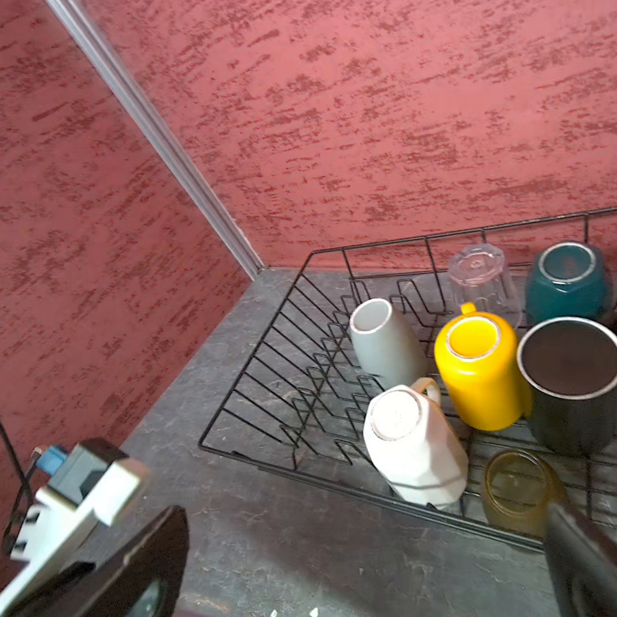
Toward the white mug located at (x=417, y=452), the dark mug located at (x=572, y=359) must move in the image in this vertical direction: down.
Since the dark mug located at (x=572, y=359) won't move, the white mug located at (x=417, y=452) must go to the right in the image to meet it.
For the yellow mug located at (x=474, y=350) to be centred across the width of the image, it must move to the left.
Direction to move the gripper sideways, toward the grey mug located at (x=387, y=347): right.
